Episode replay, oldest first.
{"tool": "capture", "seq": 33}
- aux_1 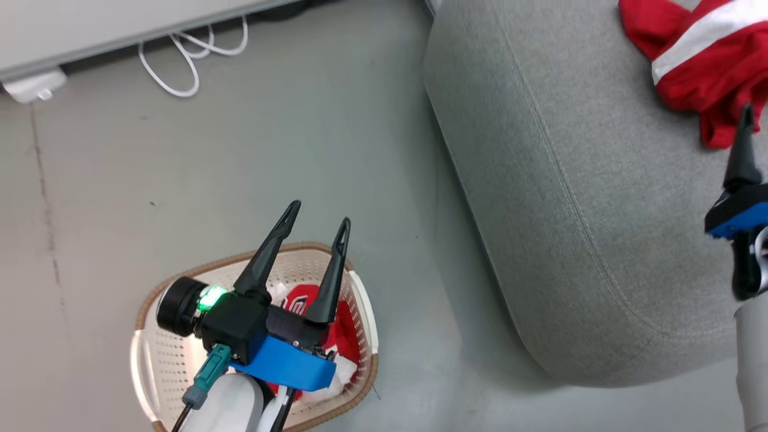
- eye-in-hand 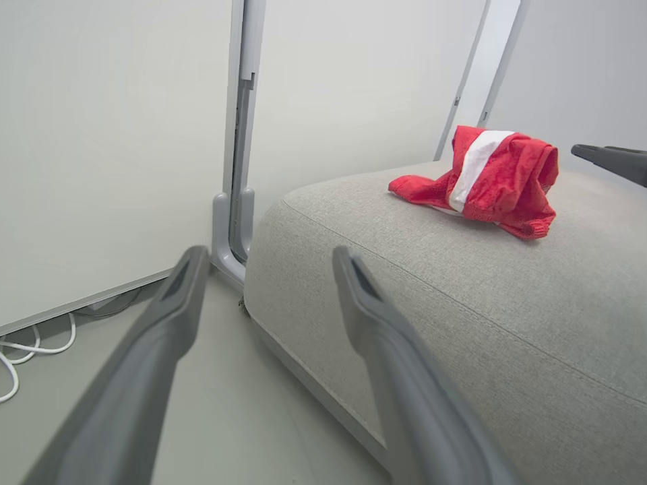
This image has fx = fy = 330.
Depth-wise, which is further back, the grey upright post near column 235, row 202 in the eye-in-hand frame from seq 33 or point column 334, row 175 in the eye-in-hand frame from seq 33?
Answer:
point column 334, row 175 in the eye-in-hand frame from seq 33
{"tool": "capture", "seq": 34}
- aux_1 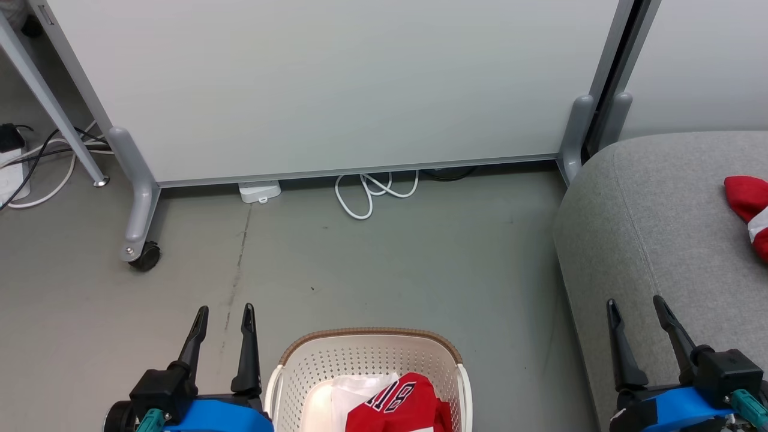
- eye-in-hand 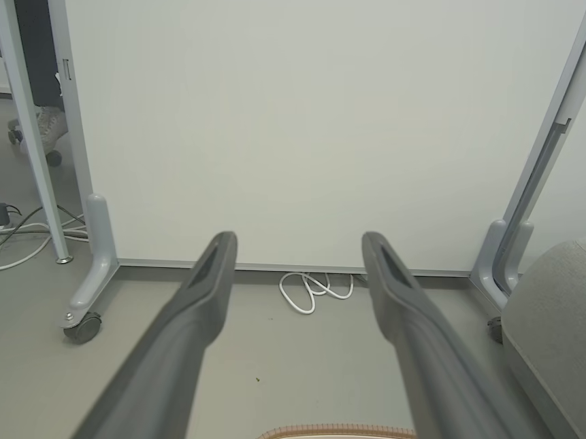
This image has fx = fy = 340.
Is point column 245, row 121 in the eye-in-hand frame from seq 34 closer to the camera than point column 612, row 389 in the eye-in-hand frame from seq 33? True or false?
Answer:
false
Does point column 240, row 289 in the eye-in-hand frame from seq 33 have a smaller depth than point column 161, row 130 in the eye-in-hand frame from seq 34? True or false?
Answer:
false
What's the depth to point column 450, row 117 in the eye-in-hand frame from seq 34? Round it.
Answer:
0.67 m
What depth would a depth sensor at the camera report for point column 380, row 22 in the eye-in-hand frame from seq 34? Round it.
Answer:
0.59 m
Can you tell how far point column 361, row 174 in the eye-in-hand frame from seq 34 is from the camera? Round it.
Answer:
0.73 m
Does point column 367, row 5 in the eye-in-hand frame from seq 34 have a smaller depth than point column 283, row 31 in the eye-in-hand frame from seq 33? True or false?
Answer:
true
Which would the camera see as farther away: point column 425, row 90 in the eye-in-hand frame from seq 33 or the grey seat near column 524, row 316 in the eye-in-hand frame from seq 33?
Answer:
point column 425, row 90 in the eye-in-hand frame from seq 33
